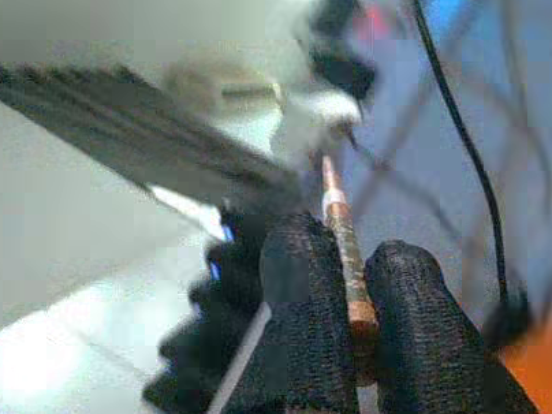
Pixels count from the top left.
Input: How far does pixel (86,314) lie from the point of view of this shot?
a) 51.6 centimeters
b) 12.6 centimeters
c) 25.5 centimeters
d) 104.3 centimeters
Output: d
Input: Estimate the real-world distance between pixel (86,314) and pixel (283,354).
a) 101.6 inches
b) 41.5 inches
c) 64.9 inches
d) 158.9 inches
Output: b
